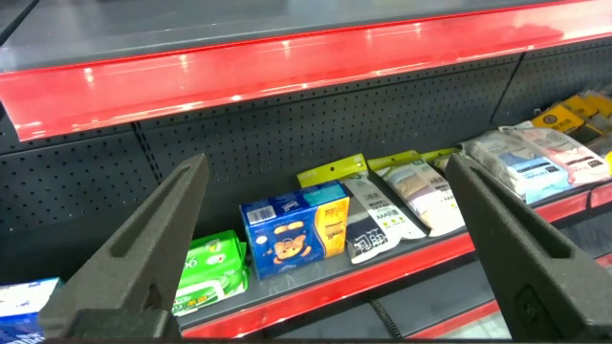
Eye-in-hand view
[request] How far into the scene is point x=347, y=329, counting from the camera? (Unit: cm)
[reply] 84.8
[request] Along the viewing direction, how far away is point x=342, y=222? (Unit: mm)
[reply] 507
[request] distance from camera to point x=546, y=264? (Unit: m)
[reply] 0.078
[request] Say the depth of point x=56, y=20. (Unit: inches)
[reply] 9.7
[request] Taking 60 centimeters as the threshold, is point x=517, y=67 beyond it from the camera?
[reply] Yes.
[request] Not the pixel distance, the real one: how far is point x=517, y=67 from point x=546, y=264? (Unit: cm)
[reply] 84.3
